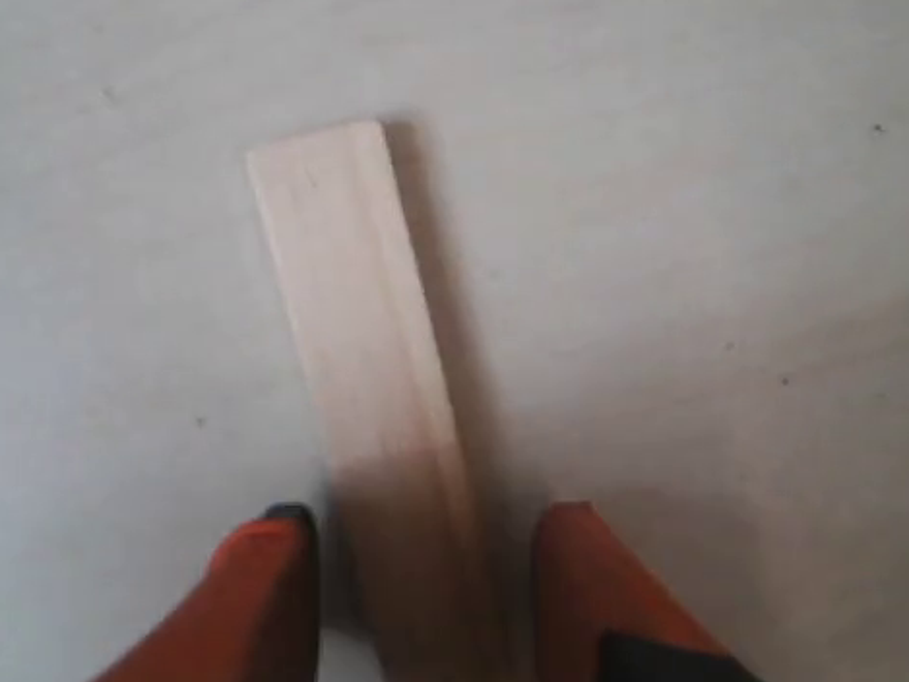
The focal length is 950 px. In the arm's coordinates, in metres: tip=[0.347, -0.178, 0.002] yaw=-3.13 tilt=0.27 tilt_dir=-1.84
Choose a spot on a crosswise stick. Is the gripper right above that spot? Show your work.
Crosswise stick: at (328, 192)
Where the gripper would land: (430, 558)
Gap right in the image ≈ -0.013 m
Gap up in the image ≈ 0.047 m
Image right, in the arm's axes = (cos(yaw), sin(yaw)) = (cos(-3.13), sin(-3.13)) = (-1.000, -0.012)
Image up, in the arm's axes = (-sin(yaw), cos(yaw)) = (0.012, -1.000)
Move = gap right · image right + gap up · image up = -0.013 · (-1.000, -0.012) + 0.047 · (0.012, -1.000) = (0.014, -0.047) m
Goal = tip + move = (0.347, -0.178) + (0.014, -0.047) = (0.361, -0.225) m
Length of the move = √(0.014² + (-0.047)²) = 0.049 m
Lined up (within 0.02 m)? 0.049 ≥ 0.02, so no
